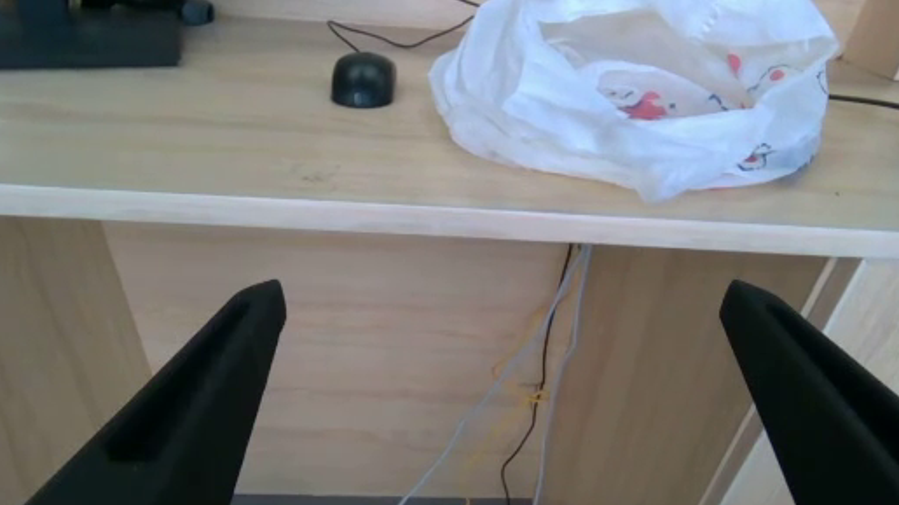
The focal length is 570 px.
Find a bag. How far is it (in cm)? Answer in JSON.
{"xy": [650, 93], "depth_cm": 43.0}
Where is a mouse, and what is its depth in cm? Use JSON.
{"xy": [363, 86], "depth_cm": 43.9}
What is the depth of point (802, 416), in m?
0.100
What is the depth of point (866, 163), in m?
0.400
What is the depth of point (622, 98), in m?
0.423
